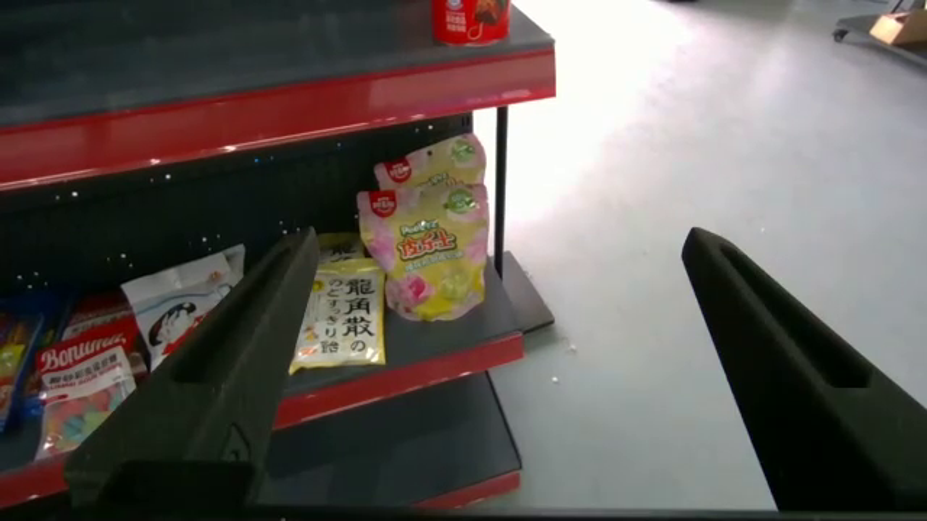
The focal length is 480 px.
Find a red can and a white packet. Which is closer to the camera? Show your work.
Red can: at (458, 28), depth ≈ 38.1 cm
White packet: at (171, 297), depth ≈ 69.8 cm
Depths: 38.1 < 69.8
Closer to the camera: red can
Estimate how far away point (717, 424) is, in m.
1.170
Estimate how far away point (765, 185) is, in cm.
178.7
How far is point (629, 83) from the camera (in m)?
2.216
